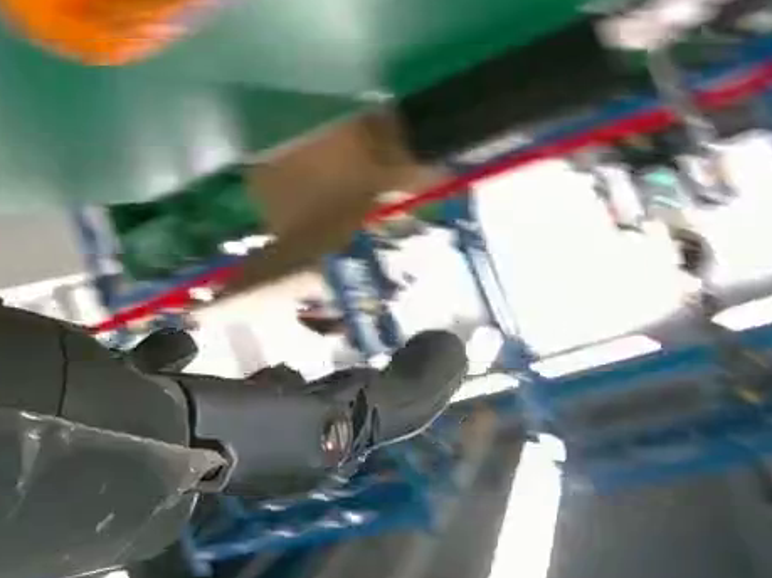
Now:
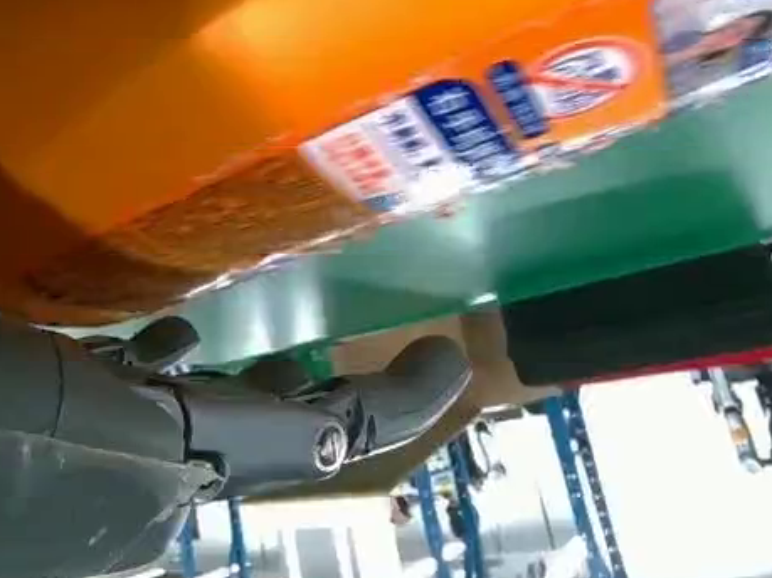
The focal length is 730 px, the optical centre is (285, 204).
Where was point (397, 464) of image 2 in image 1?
[324, 248]
